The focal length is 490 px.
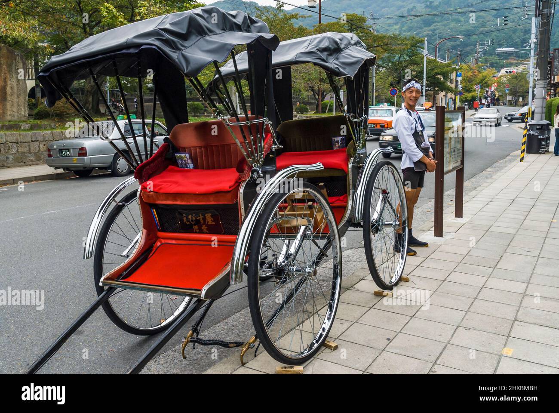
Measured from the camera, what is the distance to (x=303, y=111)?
3422 cm

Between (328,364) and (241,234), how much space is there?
41.5 inches

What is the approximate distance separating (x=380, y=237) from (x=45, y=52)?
811 inches

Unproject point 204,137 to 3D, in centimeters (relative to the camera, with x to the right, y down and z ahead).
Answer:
(-62, -57, 401)

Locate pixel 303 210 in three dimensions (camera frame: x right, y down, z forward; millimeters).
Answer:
(194, 33, 3871)

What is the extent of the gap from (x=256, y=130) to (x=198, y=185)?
1.91 feet

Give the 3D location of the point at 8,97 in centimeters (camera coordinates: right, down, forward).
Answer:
(-942, -377, 1686)

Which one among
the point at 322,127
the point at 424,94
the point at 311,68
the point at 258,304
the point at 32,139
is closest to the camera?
the point at 258,304

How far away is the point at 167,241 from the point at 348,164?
6.28ft

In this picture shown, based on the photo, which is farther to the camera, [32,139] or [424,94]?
[424,94]

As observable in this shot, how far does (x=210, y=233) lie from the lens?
3.71 meters

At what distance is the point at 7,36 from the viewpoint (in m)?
18.3

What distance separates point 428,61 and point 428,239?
5560 centimetres

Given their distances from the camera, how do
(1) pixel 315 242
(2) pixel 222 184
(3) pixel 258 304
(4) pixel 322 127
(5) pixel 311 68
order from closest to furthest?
(3) pixel 258 304, (2) pixel 222 184, (1) pixel 315 242, (4) pixel 322 127, (5) pixel 311 68

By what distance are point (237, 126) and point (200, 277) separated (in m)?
1.13

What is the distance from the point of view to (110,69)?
384 centimetres

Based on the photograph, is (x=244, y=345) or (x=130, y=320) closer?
(x=244, y=345)

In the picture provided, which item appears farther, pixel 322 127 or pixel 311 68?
pixel 311 68

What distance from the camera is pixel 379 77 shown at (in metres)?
44.1

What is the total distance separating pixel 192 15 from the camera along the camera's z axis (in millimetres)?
3244

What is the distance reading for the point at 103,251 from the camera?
12.0 feet

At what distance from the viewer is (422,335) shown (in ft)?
11.7

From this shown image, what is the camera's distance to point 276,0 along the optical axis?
26781 millimetres
